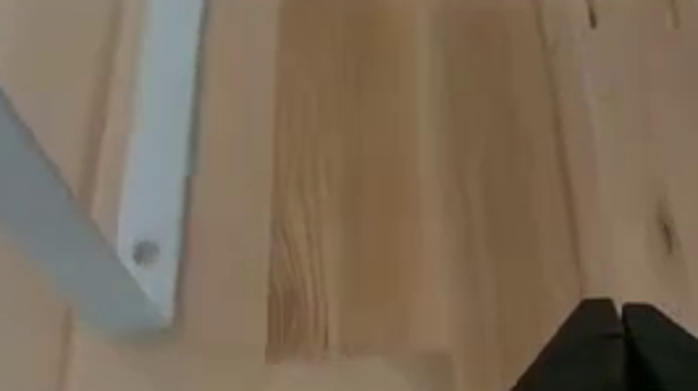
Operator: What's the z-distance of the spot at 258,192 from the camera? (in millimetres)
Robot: 225 mm
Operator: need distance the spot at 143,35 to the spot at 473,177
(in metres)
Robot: 0.100 m
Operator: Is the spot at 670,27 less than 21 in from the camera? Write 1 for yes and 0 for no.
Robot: 1
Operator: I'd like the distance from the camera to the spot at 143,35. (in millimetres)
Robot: 253 mm
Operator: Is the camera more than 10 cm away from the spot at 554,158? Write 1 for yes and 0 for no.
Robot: 1
